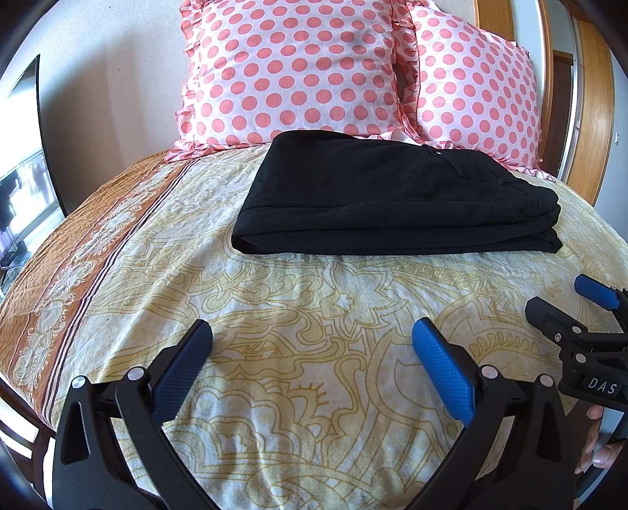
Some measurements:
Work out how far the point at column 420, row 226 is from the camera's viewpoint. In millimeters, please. 146 millimeters
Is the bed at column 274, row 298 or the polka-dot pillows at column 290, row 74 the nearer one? the bed
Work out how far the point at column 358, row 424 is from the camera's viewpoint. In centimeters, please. 7.9 centimeters
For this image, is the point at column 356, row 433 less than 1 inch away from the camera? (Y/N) N
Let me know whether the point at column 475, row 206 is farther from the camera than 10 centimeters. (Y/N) Y
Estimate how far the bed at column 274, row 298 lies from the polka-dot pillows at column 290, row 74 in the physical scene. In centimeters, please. 40.5 centimeters
